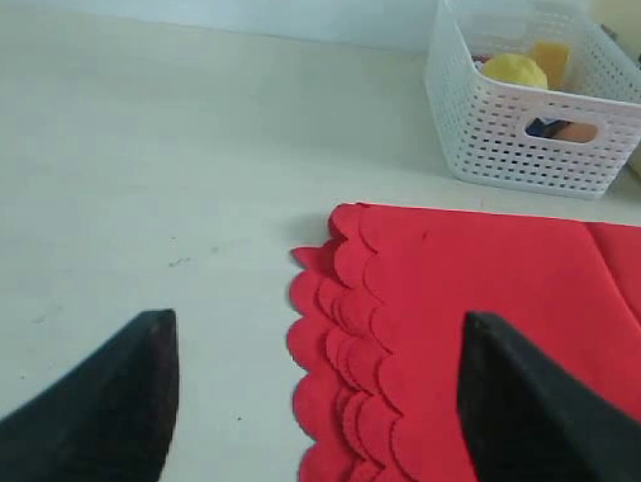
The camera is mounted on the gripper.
depth to the spot at (540, 201) = 48.8 cm
distance from camera to the spot at (212, 339) = 33.4 cm
depth to the spot at (72, 311) = 33.4 cm
distance the spot at (547, 171) to the spot at (72, 311) = 35.2 cm
depth gap the spot at (547, 171) vs the spot at (482, 334) = 37.5 cm
